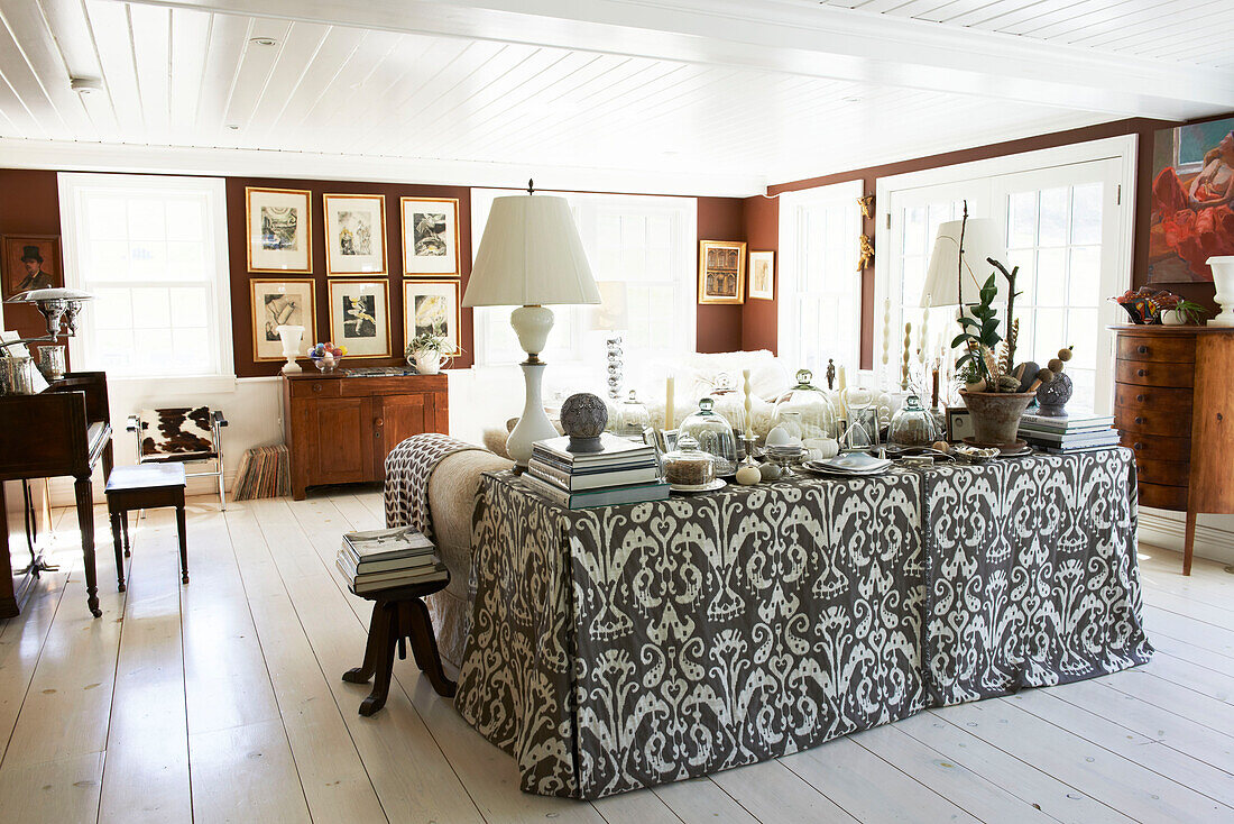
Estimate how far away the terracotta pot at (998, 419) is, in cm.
327.9
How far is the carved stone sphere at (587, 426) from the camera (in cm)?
268.6
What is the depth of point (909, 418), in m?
3.402
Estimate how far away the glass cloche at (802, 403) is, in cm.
339.6
